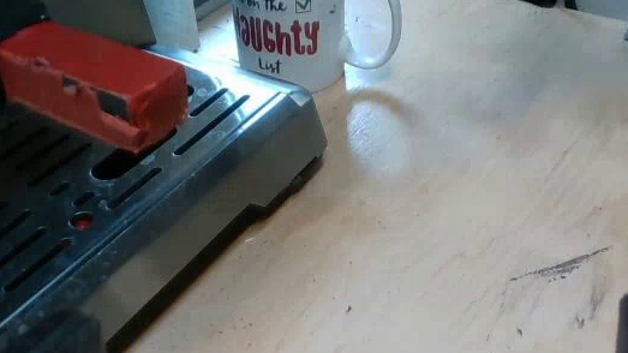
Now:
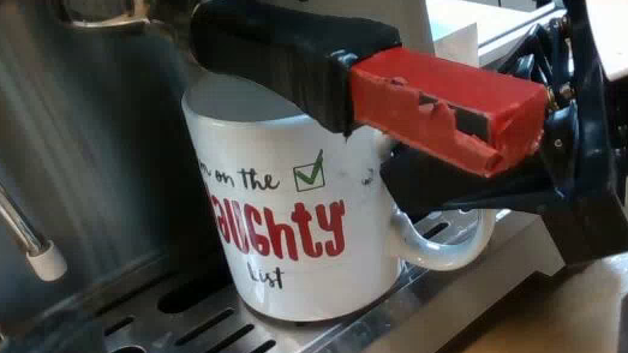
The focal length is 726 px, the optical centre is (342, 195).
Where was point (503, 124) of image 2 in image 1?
[142, 105]
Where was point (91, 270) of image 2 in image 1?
out of view
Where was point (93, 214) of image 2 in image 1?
out of view
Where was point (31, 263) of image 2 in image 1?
out of view
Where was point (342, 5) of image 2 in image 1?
out of view
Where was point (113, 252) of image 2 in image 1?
out of view
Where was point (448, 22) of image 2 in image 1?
out of view
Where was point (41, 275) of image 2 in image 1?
out of view
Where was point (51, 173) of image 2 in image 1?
out of view
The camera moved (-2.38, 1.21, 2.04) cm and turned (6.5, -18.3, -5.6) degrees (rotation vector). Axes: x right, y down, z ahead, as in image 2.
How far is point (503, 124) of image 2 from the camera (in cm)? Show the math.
Match in image 1: (142, 105)
Lens distortion: small
Without the rotation = (142, 105) rotated by (-6.5, 18.3, 5.6) degrees = (385, 183)
Disparity in x = 385 - 503 = -118 px
Pixels from centre = 385 - 342 = 43 px
Depth = (focal length * move right - pixels from centre * move ahead) / disparity = (726 * (-2.38) - 43 * 2.04) / (-118) = (-1727.88 - 87.72) / (-118) = -1815.6 / (-118) = 15.4 cm
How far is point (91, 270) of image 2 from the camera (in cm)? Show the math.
Match in image 1: out of view, so can't triangulate
Depth by eye: about 34.7 cm
